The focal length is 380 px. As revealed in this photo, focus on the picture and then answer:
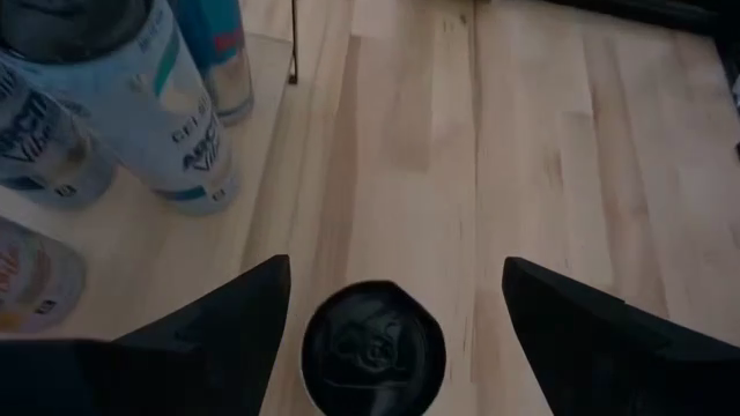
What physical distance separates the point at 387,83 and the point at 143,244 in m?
0.265

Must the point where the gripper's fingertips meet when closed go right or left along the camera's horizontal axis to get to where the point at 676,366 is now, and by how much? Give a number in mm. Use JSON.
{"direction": "right", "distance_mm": 38}

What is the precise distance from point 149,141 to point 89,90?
0.038 metres

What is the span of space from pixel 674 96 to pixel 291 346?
515 mm

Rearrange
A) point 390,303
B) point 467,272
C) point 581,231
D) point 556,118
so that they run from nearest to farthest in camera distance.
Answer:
point 390,303 → point 467,272 → point 581,231 → point 556,118

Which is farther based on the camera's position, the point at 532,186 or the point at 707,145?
the point at 707,145

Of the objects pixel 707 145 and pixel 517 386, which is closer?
pixel 517 386

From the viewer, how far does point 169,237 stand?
249 millimetres

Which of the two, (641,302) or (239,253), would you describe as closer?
(239,253)

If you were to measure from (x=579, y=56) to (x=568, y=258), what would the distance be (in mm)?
260

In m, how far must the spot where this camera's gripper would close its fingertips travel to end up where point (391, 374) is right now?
0.046

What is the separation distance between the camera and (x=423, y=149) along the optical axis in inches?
14.25

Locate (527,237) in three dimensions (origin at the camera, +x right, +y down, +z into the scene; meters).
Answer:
(0.143, 0.024, 0.345)

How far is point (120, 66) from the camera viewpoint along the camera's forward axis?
4.85 inches

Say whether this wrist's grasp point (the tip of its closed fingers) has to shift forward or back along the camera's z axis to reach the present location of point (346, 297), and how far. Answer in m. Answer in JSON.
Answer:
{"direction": "forward", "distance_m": 0.036}

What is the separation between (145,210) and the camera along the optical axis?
25.3cm

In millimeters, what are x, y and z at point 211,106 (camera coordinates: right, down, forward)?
(-85, -55, 195)

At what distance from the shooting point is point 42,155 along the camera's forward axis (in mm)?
196

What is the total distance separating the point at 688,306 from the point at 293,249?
36.7 cm

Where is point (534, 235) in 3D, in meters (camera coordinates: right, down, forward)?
(0.151, 0.022, 0.347)

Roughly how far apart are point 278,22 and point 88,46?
306mm

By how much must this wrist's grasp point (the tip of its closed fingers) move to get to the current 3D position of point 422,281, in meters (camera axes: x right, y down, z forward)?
(0.032, 0.039, 0.205)

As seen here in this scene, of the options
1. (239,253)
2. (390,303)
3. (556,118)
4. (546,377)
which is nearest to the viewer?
(546,377)

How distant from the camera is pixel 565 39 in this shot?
17.82 inches

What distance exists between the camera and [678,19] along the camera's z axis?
1.594 ft

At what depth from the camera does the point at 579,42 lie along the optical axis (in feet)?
1.492

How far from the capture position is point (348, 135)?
0.354 m
